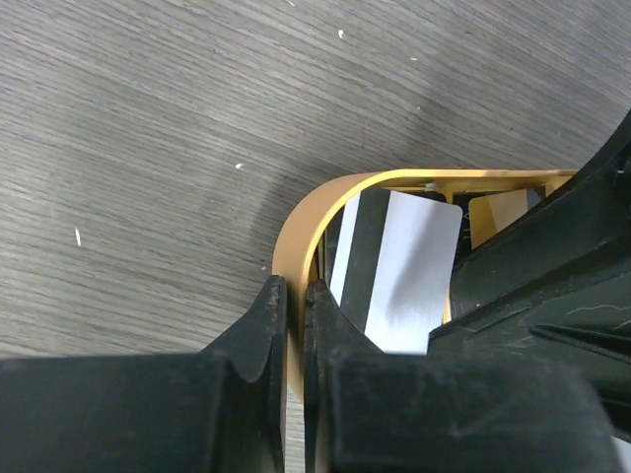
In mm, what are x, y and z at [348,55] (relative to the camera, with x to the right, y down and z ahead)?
(14, -79, 188)

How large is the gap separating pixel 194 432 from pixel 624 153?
168 millimetres

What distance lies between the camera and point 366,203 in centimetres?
16.1

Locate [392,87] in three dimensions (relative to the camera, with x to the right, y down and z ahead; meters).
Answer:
(0.035, -0.068, 0.195)

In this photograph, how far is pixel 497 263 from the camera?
0.177 meters

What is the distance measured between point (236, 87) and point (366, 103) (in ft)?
0.191

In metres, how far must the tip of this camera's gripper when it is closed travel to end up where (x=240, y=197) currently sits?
0.053

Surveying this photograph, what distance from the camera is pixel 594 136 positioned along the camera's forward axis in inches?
9.20

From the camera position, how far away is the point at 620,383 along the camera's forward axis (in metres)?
0.124

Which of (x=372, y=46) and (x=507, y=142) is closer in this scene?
(x=372, y=46)

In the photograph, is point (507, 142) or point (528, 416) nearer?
point (528, 416)

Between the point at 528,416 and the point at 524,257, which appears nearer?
the point at 528,416

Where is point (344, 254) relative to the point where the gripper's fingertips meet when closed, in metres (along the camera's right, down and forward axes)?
(0.018, -0.012, 0.013)

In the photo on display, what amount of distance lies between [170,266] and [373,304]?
0.085 m

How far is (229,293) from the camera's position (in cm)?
18.4

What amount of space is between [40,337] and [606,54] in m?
0.304

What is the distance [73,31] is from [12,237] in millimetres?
81

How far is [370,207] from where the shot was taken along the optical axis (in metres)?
0.162

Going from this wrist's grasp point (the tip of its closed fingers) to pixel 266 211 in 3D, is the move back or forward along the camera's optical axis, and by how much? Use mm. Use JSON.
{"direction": "forward", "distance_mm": 36}

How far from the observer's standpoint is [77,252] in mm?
164

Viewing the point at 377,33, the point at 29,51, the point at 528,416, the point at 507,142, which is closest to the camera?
the point at 528,416

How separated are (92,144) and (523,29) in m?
0.207

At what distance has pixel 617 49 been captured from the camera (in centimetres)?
23.2

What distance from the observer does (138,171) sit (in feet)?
0.549

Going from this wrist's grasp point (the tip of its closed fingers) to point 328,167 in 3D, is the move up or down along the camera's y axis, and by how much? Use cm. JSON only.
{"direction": "up", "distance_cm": 5.0}

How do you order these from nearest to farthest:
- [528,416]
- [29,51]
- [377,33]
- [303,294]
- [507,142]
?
[528,416] < [303,294] < [29,51] < [377,33] < [507,142]

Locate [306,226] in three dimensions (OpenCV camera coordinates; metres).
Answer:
(-0.003, -0.003, 0.141)
